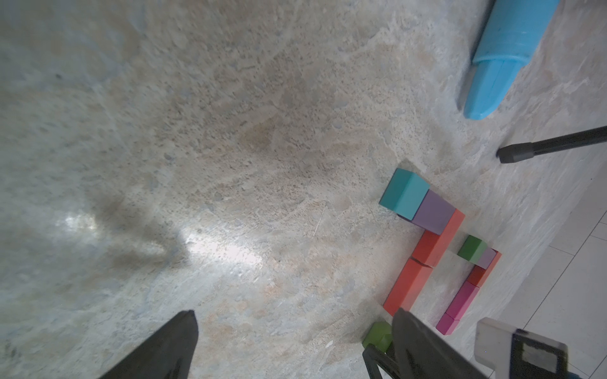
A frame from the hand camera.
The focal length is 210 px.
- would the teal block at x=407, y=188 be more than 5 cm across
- no
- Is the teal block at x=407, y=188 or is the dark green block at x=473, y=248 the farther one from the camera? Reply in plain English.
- Looking at the teal block at x=407, y=188 and the dark green block at x=473, y=248, the one further back is the dark green block.
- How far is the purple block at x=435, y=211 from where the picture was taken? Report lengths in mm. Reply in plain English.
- Along the camera's viewing axis, the purple block at x=435, y=211 is 183 mm out.
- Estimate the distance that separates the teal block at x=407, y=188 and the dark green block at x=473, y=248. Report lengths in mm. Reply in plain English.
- The segment joining the teal block at x=407, y=188 and the dark green block at x=473, y=248 has a length of 197 mm.
